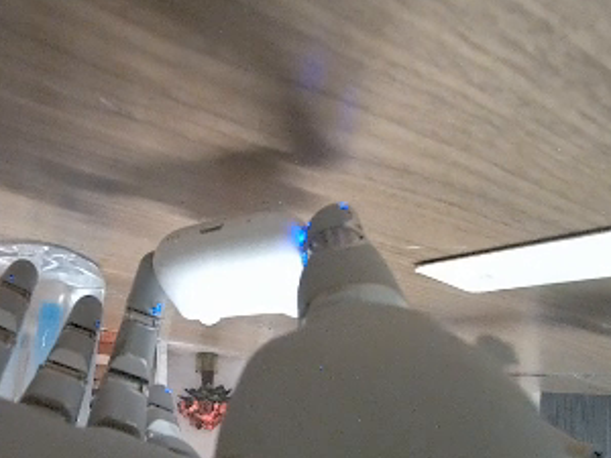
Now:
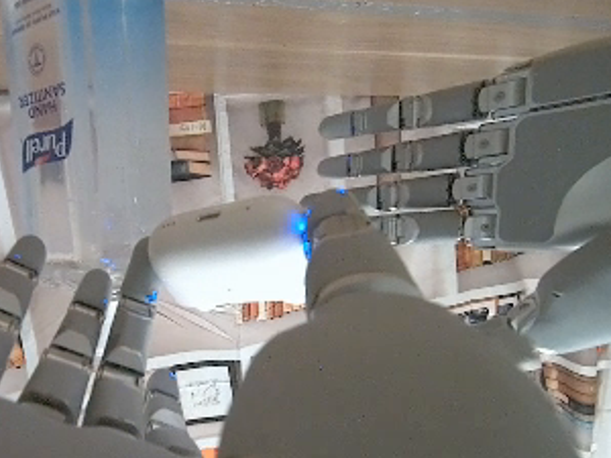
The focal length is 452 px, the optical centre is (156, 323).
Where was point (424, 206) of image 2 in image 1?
out of view
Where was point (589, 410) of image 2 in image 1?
out of view
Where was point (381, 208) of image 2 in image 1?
out of view
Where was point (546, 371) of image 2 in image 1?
out of view
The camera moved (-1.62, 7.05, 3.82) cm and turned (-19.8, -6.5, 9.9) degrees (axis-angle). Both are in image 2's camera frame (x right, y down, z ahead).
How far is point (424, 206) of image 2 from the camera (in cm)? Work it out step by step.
In image 1: out of view, so can't triangulate
Depth by eye ≈ 26.8 cm
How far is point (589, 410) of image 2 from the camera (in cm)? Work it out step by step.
In image 1: out of view, so can't triangulate
Depth by eye ≈ 88.0 cm
